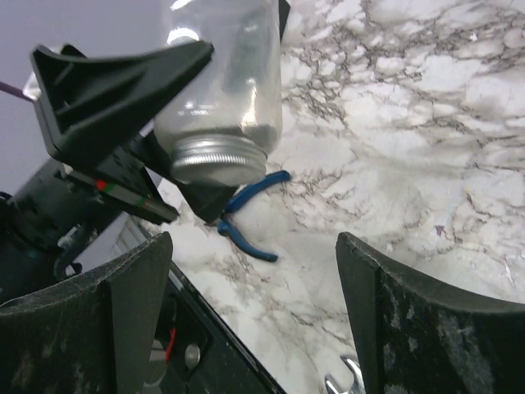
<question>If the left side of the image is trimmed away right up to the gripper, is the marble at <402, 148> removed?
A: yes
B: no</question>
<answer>B</answer>
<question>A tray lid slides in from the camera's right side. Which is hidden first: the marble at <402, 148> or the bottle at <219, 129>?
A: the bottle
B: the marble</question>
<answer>B</answer>
